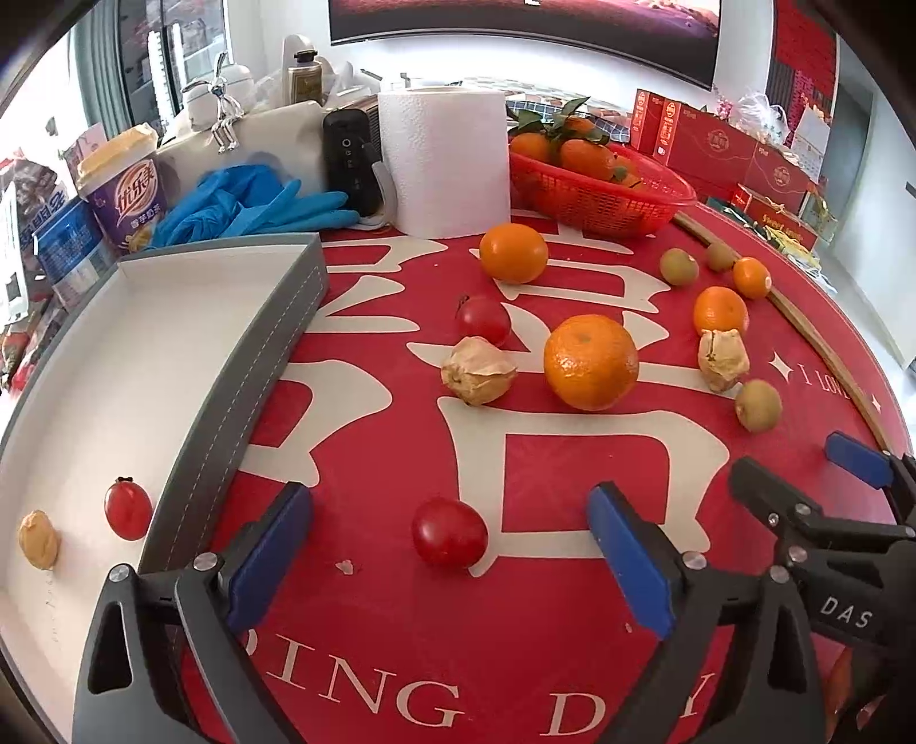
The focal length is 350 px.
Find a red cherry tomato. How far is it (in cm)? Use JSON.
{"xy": [450, 533], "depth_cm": 9.3}
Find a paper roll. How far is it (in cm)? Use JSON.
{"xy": [444, 161], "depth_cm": 17.3}
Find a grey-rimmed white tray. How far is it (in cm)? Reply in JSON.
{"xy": [275, 344], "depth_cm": 13.8}
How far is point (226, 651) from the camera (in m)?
0.041
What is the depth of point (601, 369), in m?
0.116
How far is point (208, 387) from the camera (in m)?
0.142
